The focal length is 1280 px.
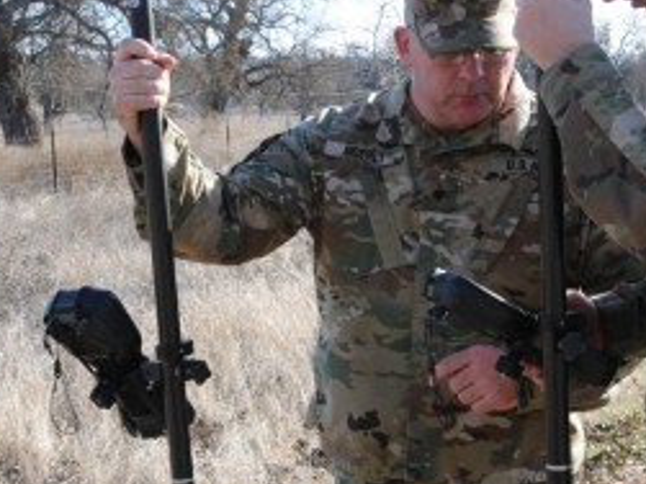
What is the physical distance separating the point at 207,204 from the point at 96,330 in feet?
1.35

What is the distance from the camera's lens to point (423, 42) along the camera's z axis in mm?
2956

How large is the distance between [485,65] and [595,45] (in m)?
0.87

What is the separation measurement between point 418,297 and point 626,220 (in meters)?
1.12

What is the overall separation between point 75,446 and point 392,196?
3223mm

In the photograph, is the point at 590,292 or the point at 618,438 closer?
the point at 590,292

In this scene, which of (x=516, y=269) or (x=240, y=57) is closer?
(x=516, y=269)

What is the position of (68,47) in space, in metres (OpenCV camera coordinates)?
(-6.65, -5.08, 33.22)

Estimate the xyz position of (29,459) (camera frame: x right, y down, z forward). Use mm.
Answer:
(-1298, 958, 5755)

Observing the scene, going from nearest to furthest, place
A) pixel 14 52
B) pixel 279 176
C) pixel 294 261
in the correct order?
pixel 279 176 → pixel 294 261 → pixel 14 52

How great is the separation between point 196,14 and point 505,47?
3155 cm

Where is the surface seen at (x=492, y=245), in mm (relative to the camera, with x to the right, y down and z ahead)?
(399, 8, 3009)

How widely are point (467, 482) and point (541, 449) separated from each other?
0.19 metres

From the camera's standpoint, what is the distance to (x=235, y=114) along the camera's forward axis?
3900cm

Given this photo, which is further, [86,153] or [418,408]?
[86,153]

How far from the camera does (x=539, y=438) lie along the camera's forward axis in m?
3.03

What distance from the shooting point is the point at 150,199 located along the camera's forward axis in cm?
279

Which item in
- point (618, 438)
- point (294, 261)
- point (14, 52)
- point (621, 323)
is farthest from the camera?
point (14, 52)

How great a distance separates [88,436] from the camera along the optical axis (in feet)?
19.5

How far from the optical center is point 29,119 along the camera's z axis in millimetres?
35940

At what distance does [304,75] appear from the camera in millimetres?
38441

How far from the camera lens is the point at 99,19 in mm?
32791

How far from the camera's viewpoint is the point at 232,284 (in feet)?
33.2
